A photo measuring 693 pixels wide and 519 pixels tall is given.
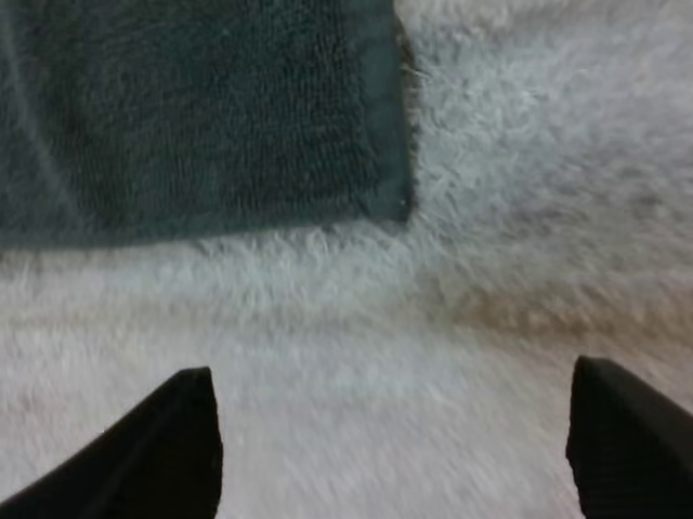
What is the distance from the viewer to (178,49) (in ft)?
0.689

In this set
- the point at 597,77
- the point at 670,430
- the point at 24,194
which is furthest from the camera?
the point at 24,194

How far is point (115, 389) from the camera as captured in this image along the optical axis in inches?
10.29

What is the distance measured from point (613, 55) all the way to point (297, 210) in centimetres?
9.6

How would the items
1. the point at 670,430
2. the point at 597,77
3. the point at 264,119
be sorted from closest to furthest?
the point at 670,430
the point at 597,77
the point at 264,119

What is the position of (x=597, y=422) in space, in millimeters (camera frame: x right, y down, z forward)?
(37, 23, 100)

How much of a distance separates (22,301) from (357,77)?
18.4 centimetres

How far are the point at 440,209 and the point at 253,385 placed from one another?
9.2 cm

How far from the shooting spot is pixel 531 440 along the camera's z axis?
17.8 centimetres

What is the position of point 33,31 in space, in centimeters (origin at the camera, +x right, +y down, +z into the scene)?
(-11.5, -8.5, 23.7)

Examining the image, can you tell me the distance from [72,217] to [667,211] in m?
0.201

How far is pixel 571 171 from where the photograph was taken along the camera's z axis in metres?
0.161

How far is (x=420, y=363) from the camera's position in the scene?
19.1 cm

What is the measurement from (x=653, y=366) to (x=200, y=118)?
150 mm

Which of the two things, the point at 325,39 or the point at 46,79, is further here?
the point at 46,79

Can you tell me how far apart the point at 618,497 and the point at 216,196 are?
157mm

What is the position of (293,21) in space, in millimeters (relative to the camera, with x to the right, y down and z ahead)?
(-17, -71, 188)

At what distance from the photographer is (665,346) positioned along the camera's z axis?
15.7 centimetres

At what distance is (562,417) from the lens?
173mm

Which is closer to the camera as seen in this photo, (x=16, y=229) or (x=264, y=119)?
(x=264, y=119)

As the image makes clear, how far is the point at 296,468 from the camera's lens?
22.2 cm

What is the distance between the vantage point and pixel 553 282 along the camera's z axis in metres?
0.168

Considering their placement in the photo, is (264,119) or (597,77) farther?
(264,119)
